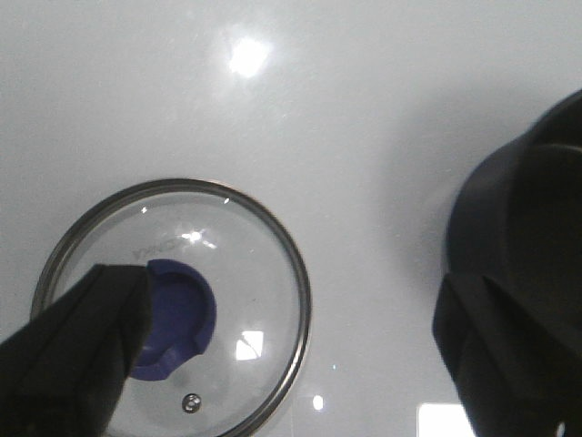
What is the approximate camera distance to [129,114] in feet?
1.017

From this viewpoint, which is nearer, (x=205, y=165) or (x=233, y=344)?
(x=233, y=344)

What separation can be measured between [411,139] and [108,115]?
0.211m

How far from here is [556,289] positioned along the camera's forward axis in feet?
0.967

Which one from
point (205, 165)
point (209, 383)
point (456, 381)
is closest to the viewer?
point (456, 381)

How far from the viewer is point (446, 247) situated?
0.302m

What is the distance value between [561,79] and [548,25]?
0.044 metres

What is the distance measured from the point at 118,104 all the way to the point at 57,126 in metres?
0.043

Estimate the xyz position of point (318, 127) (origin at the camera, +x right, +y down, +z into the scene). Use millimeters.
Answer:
(19, -50, 314)

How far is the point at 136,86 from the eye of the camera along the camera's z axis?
0.314 metres

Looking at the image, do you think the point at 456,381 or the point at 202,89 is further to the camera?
the point at 202,89

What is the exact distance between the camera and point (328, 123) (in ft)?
1.032

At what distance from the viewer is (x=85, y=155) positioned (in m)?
0.304

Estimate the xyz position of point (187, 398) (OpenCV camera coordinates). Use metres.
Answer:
(-0.064, 0.122, 0.275)

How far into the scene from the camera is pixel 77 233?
29.1 cm

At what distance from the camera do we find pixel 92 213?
0.290 metres

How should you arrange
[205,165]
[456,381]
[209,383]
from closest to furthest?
[456,381] < [209,383] < [205,165]

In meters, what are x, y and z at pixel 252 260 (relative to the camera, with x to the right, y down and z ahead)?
(-0.026, 0.041, 0.294)

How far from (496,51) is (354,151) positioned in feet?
0.425

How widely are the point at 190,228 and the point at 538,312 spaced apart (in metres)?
0.241

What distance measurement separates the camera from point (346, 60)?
1.061ft

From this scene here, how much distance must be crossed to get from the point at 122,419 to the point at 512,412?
264mm

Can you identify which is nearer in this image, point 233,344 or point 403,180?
point 233,344
